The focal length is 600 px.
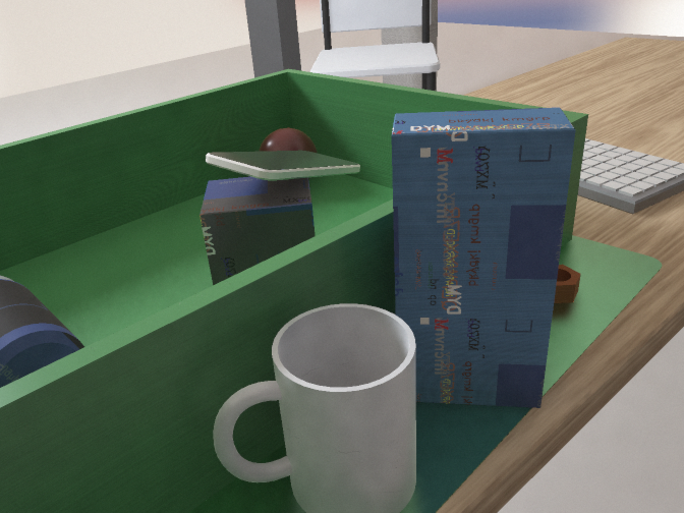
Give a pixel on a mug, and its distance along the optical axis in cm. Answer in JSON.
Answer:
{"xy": [334, 425], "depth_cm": 28.3}

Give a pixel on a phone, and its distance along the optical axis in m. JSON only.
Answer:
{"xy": [282, 164], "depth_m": 0.486}

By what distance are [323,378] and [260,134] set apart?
0.480 m

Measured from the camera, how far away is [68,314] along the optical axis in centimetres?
51.2

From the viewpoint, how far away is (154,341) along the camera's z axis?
27.9 centimetres

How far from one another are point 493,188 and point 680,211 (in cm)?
39.6

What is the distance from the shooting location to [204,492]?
33.5cm

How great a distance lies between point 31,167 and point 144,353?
1.294ft

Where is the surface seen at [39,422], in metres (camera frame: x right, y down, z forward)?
(-0.129, 0.071, 0.251)

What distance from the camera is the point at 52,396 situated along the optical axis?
0.251m

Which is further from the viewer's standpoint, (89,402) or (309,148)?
(309,148)

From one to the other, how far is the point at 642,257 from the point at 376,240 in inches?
11.72

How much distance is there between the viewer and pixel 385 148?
69.2cm

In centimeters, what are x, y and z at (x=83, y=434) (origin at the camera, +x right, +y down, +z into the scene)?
(-11.7, 8.0, 26.8)

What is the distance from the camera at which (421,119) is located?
331mm

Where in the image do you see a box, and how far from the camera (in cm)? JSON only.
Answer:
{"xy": [479, 247], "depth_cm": 33.8}

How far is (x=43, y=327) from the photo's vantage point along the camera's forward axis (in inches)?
14.91

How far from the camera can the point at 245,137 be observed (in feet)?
2.465

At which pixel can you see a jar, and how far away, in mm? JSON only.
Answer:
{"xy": [0, 332], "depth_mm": 372}

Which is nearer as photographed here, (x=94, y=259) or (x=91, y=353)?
(x=91, y=353)
